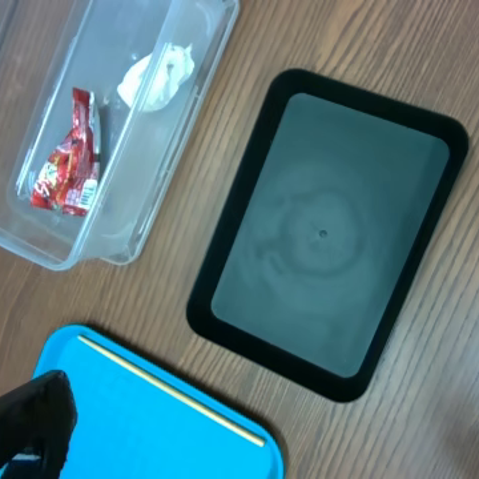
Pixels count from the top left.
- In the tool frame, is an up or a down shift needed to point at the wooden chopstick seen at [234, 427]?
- It's down.
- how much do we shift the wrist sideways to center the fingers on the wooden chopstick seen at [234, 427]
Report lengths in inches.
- My estimate is 1.8 in to the left.
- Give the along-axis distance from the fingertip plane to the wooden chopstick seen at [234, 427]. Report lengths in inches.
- Still 10.0 in.
